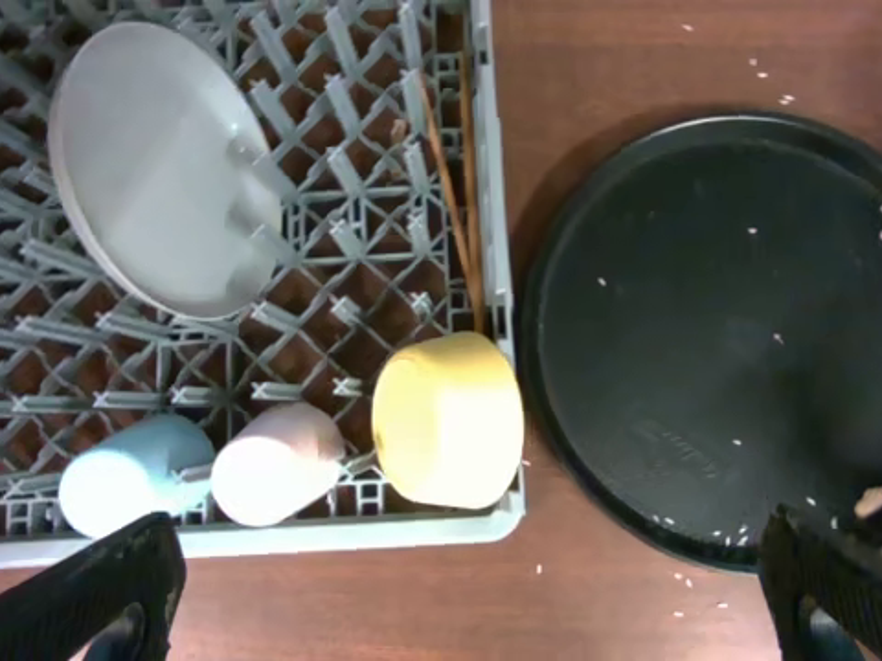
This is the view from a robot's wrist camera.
Question: Could you work out how far sideways the hand has to go to line up with the light-blue cup located at [127, 481]?
1) 0.21 meters left
2) 0.21 meters right
Answer: 1)

Question: How far must the end effector move forward until its tips are level with the pink cup located at [278, 465]?
1) 0.37 meters
2) 0.22 meters
Answer: 2)

Question: How far is the grey-green plate located at [162, 166] in front of your fingers, counting only the direction they point?
1) 1.57 meters
2) 0.15 meters
3) 0.72 meters
4) 0.33 meters
Answer: 4)

Question: In the left-right direction, how far is the pink cup located at [278, 465] from the fingers?
1) 0.12 meters right
2) 0.12 meters left
Answer: 2)

Question: How far should you strafe to line up with the grey-green plate located at [162, 166]?
1) 0.21 meters left
2) 0.21 meters right
Answer: 1)

